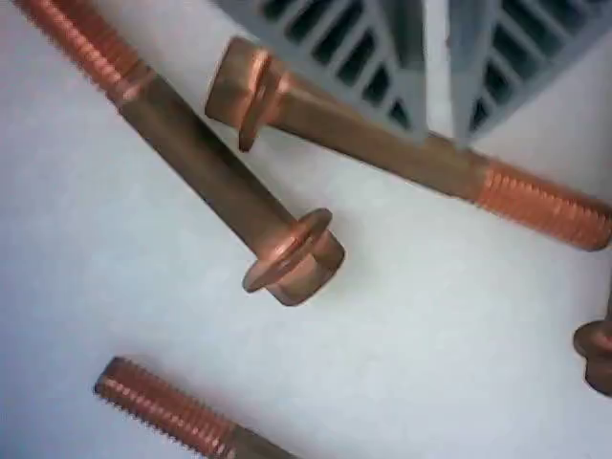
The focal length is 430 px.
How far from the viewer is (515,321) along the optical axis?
13.1 cm

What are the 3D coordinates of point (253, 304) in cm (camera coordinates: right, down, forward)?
(-1.3, 2.4, 13.0)

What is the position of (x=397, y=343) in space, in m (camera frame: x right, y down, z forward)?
(0.031, 0.036, 0.132)

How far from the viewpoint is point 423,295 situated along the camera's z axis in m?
0.131

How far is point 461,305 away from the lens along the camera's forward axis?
13.1cm

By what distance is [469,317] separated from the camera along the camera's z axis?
0.131 metres

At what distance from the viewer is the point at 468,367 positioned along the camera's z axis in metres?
0.132

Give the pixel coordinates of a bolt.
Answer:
[383,144]

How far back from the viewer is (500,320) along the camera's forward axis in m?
0.131

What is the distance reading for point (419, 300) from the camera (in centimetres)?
13.1

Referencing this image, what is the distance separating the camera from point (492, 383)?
0.433 feet
